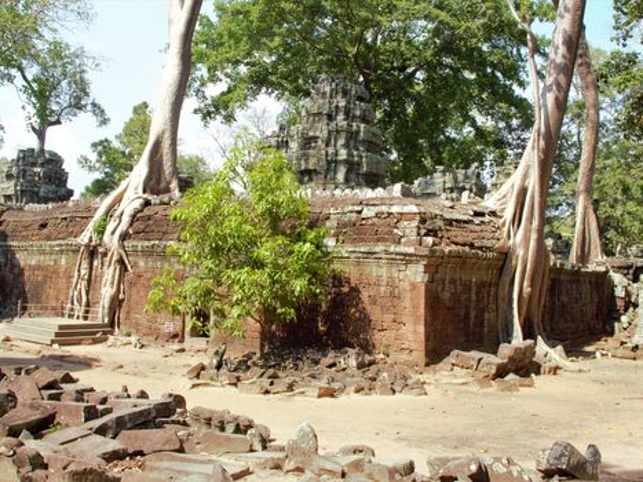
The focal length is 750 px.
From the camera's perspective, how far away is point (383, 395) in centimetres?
1008

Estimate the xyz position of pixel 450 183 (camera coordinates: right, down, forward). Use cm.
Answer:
(369, -163, 2132)

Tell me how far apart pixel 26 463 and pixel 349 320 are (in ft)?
23.1

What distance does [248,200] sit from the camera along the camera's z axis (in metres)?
12.0

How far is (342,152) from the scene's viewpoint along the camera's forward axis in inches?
792

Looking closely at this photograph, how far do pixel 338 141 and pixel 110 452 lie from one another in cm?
1520

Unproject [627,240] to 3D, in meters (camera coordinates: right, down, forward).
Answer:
(11.96, -0.03, 29.18)

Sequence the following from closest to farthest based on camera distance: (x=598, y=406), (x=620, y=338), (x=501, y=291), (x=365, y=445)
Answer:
(x=365, y=445) → (x=598, y=406) → (x=501, y=291) → (x=620, y=338)

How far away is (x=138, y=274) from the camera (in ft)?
52.3

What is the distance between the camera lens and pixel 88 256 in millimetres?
17211

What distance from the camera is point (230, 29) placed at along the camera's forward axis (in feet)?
90.4

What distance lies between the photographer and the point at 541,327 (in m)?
15.0

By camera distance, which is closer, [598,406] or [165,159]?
[598,406]

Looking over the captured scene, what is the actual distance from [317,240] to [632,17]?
13004 mm

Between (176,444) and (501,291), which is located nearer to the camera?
(176,444)

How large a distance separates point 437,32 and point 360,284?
57.2 ft

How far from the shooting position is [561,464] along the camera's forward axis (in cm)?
567

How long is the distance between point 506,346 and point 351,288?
8.44 ft

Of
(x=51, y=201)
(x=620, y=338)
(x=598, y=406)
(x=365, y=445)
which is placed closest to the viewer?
(x=365, y=445)

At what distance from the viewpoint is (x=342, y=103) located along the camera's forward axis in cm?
2056

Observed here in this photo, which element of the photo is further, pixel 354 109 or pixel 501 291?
pixel 354 109

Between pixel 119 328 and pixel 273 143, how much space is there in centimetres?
930

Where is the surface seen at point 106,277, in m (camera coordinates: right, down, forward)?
(-4.65, 0.79, 16.27)
